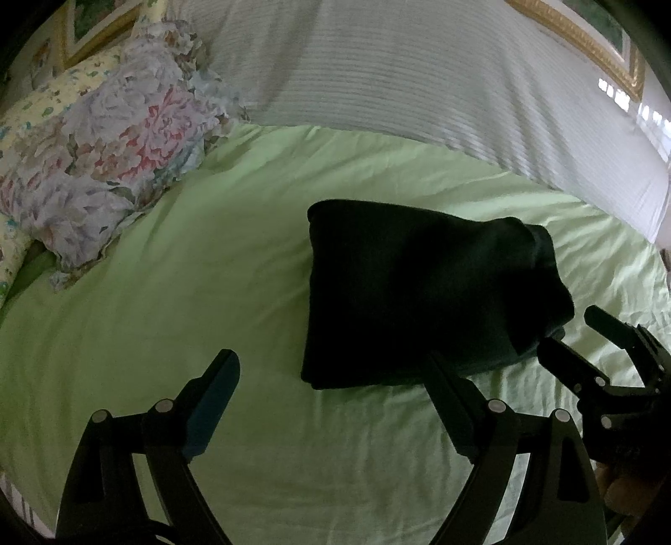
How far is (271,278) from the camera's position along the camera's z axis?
0.23m

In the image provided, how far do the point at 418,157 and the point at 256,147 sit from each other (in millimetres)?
242

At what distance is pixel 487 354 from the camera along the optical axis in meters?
0.15

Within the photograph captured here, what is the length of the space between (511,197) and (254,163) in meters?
0.39

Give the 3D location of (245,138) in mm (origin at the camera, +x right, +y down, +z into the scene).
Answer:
(-136, -230, 356)

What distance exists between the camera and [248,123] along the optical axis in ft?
1.25

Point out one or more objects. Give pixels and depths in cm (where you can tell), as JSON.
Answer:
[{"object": "white striped blanket", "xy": [420, 76], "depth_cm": 28.3}, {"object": "floral pillow", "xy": [113, 167]}, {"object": "green bed sheet", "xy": [209, 294], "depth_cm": 21.5}]

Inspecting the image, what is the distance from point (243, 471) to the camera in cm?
13.5

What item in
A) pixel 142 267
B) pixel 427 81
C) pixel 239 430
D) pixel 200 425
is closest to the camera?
pixel 200 425

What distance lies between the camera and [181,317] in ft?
0.65

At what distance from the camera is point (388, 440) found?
155 millimetres

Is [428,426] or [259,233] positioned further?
[259,233]

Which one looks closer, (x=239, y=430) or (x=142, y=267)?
(x=239, y=430)

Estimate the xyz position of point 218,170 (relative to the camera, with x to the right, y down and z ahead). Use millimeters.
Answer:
(-155, -154, 314)

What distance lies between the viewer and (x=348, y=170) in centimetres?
32.0

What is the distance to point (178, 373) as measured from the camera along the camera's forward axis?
171 millimetres

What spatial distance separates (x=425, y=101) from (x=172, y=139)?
1.288 feet

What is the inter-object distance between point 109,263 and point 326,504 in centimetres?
31.7
